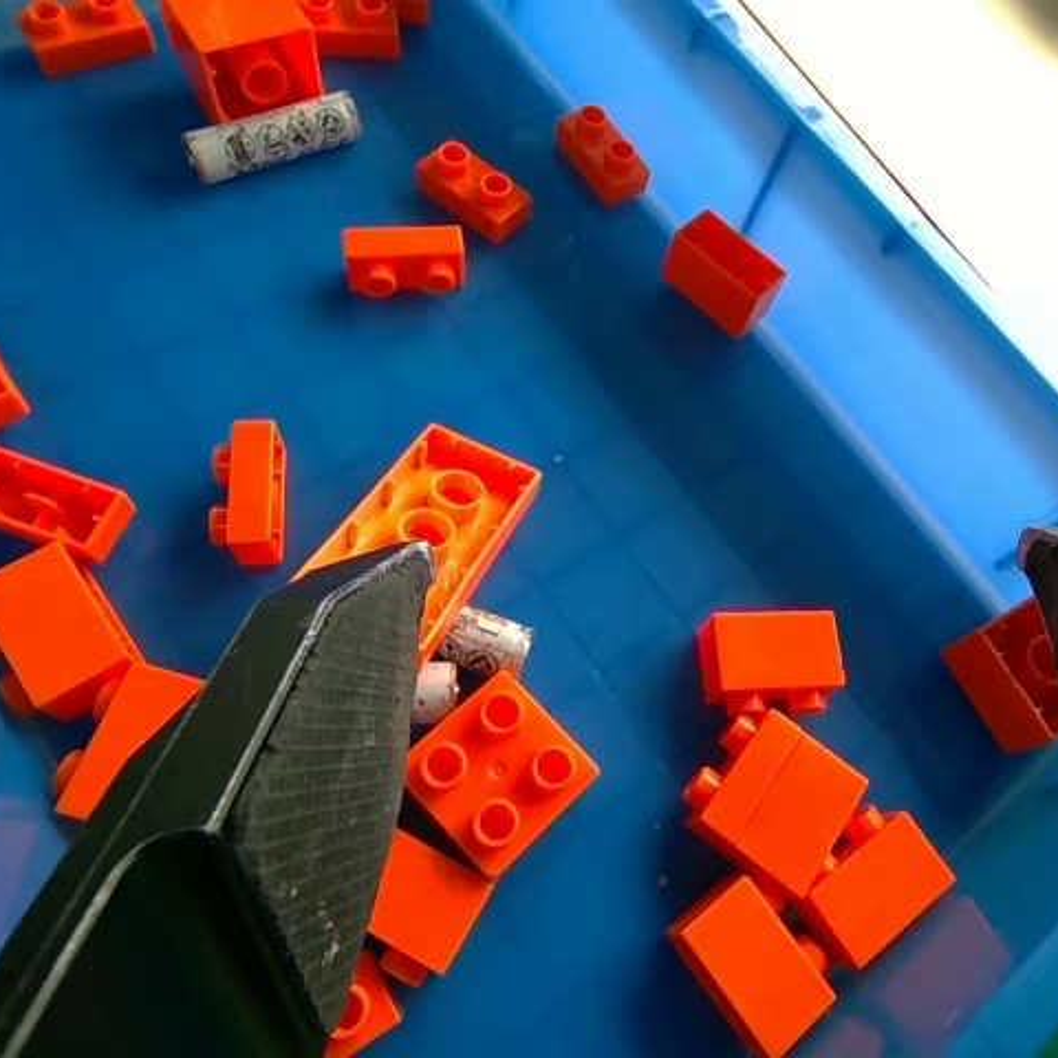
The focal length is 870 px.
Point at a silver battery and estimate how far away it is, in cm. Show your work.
Location: (223, 153)
Opposite edges: (190, 160), (358, 115)
Span in the image = √((358 − 190)² + (160 − 115)²) = 174 px
Actual span ≈ 4.6 cm
Distance from the camera = focal length × actual span ÷ span in the image = 870 × 4.6 ÷ 174 = 23.0 cm
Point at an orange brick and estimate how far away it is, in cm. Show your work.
Location: (761, 970)
Opposite edges: (714, 1001), (791, 935)
Span in the image = √((791 − 714)² + (1001 − 935)²) = 101 px
Actual span ≈ 1.9 cm
Distance from the camera = focal length × actual span ÷ span in the image = 870 × 1.9 ÷ 101 = 16.4 cm
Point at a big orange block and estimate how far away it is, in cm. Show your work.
Location: (497, 770)
Opposite edges: (441, 824), (551, 719)
Span in the image = √((551 − 441)² + (824 − 719)²) = 152 px
Actual span ≈ 2.8 cm
Distance from the camera = focal length × actual span ÷ span in the image = 870 × 2.8 ÷ 152 = 16.0 cm
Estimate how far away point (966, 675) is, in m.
0.206
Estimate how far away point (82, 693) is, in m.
0.161
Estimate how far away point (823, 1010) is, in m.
0.160
